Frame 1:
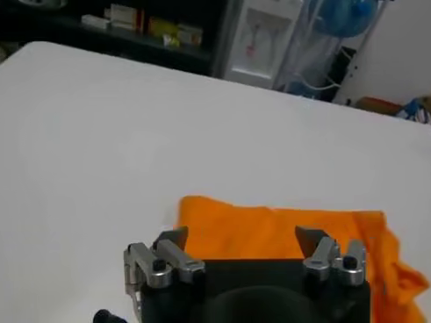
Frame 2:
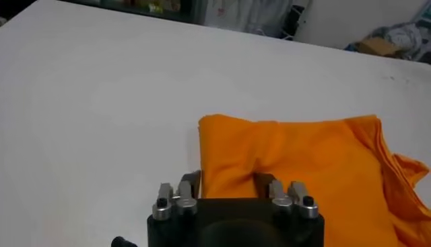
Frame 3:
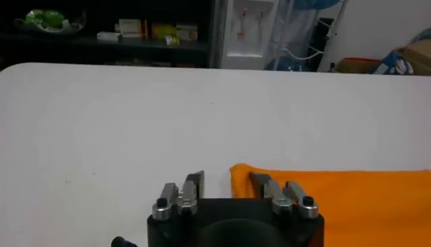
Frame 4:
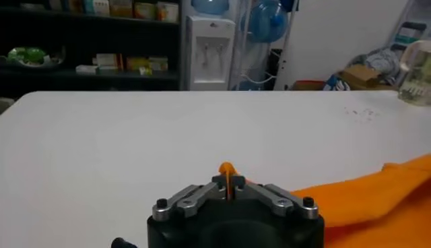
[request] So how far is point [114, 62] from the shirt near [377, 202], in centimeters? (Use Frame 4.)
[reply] 176.3 cm
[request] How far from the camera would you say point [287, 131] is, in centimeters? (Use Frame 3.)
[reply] 30.4 cm
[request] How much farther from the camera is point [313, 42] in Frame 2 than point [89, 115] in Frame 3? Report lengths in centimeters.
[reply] 176.5 cm
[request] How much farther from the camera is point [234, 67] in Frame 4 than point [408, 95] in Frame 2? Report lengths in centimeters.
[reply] 139.0 cm
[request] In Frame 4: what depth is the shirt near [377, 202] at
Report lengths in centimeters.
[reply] 30.1 cm
